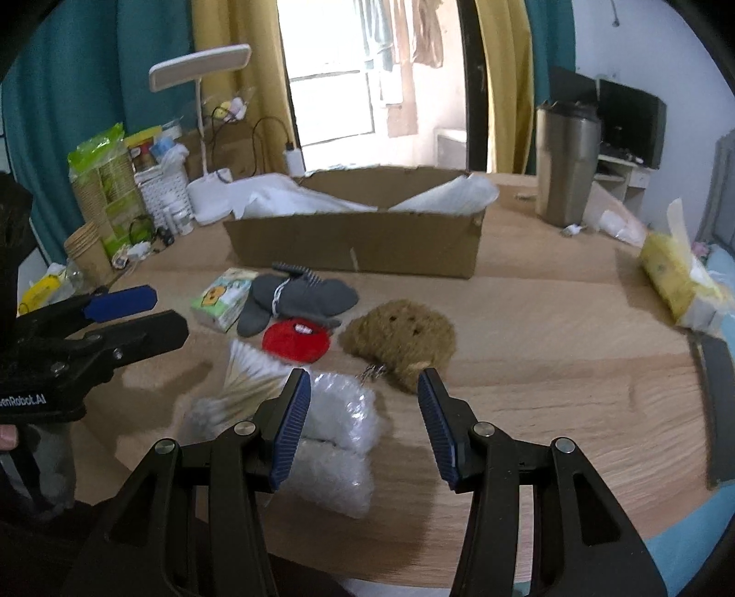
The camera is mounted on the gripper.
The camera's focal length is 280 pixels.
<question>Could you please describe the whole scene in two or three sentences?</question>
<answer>A wooden table holds an open cardboard box, a fuzzy brown item, a grey soft item, a red round item and some clear plastic packaging, with black gripper jaws in the foreground. A white desk lamp and assorted containers stand on the left, while a metal tumbler and a yellow tissue pack are on the right. Behind the table, teal and yellow curtains frame a bright opening where clothes are hanging.</answer>
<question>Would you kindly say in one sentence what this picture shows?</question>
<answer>The picture shows black gripper jaws in front of a wooden table with small soft items, plastic packaging and an open cardboard box on it.</answer>
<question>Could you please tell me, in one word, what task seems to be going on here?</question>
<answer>Sorting</answer>
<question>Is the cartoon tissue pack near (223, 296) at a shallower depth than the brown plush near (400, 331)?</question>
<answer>nope</answer>
